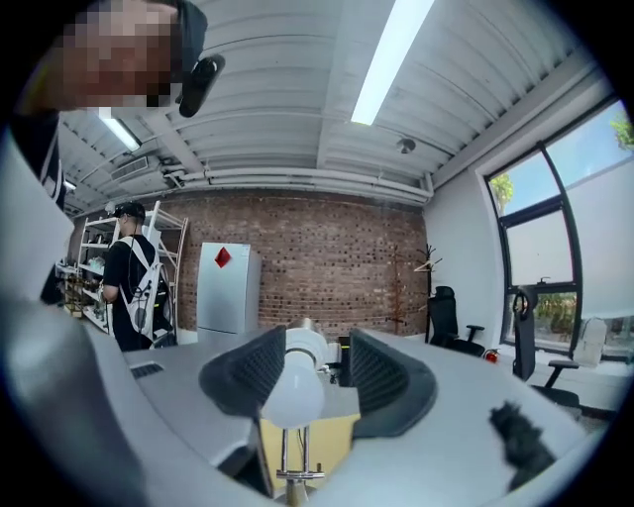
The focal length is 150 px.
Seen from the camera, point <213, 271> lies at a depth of 127.1 cm.
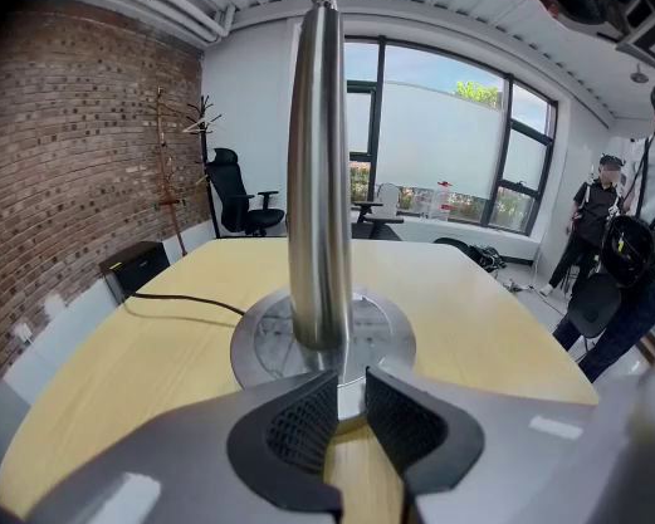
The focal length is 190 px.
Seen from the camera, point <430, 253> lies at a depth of 37.2 cm.
